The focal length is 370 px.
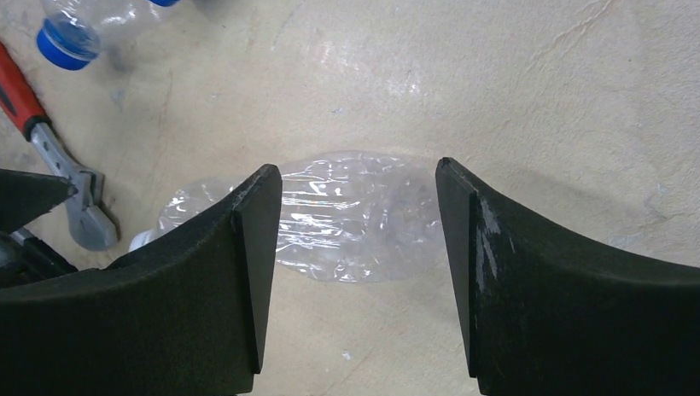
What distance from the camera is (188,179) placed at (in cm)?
25.6

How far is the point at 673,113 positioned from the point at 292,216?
0.19 meters

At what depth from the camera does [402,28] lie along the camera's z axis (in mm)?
185

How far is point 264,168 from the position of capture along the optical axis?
0.422 ft

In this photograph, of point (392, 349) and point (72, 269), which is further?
point (72, 269)

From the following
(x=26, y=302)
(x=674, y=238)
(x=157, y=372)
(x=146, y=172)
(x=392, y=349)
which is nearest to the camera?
(x=26, y=302)

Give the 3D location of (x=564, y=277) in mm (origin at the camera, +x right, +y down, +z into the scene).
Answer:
(35, 13, 59)

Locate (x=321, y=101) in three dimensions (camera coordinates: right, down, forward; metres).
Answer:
(-0.016, -0.054, 0.208)

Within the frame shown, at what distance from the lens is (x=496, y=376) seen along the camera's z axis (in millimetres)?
86

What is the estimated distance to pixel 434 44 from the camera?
7.10 inches

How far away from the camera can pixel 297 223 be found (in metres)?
0.22

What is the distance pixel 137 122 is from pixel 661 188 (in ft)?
1.02

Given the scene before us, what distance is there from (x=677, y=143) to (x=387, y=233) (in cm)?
13.1

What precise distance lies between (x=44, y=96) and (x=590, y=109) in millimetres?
393

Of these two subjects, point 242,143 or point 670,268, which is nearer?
point 670,268

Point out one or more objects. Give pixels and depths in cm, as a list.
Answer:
- red-handled wrench [36, 129]: 30.8 cm

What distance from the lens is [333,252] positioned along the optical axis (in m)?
0.22

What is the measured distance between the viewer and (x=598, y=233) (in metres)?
0.16
